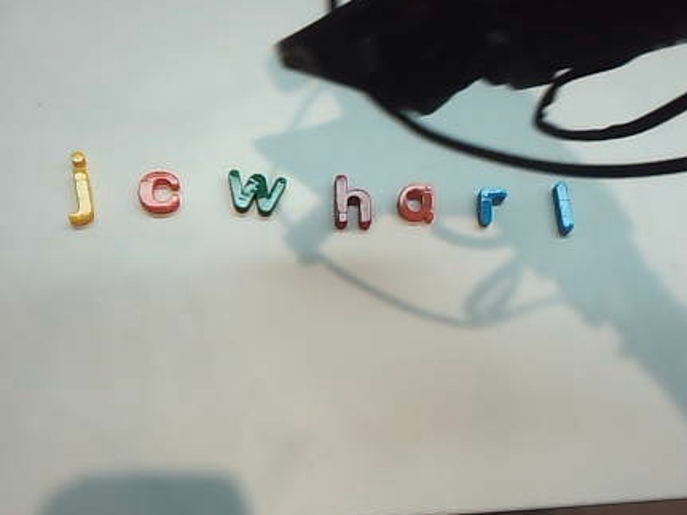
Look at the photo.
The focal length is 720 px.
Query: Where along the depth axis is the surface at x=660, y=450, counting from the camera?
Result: 39.5 cm
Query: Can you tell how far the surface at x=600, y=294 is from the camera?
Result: 42.8 cm
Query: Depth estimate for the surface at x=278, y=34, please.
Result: 46.9 cm
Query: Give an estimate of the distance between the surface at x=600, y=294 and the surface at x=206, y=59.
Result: 27.7 cm
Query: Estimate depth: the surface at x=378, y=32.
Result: 26.6 cm
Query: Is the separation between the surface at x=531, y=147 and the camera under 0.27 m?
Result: No
